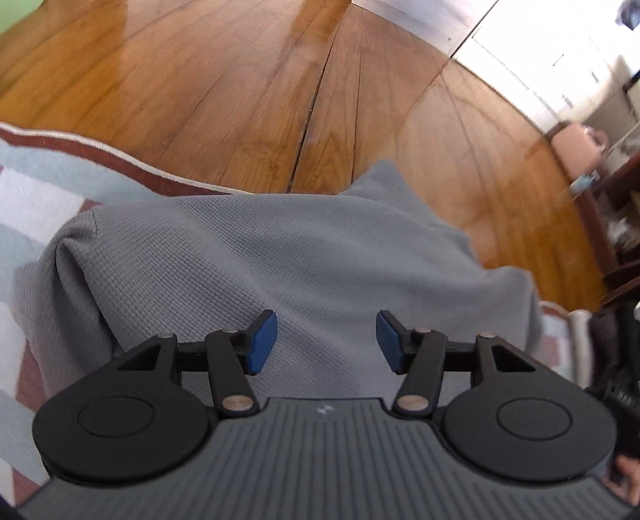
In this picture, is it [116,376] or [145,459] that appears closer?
[145,459]

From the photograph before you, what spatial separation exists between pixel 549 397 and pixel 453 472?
1.36 inches

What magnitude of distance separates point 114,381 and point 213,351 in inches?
1.36

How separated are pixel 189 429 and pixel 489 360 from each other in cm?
8.2

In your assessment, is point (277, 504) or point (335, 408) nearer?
point (277, 504)

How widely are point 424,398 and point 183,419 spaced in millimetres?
54

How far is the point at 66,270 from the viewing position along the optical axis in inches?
4.76

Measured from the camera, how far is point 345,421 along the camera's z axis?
5.5cm

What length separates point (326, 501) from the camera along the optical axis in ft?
0.12

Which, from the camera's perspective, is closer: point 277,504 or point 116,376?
point 277,504

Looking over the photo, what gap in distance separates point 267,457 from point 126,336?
0.384 feet

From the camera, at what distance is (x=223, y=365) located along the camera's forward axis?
0.259 ft

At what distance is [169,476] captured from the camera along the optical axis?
0.04 m

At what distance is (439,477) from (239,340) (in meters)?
0.08

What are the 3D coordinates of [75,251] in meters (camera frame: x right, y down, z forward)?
(-0.134, -0.003, 0.121)

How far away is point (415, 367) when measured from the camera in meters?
0.08

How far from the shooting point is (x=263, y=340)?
0.12m

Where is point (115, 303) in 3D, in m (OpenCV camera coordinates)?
(-0.105, 0.024, 0.125)

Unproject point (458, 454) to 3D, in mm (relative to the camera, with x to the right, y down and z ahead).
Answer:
(26, 38, 43)

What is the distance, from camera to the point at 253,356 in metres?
0.10

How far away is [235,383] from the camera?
69 mm
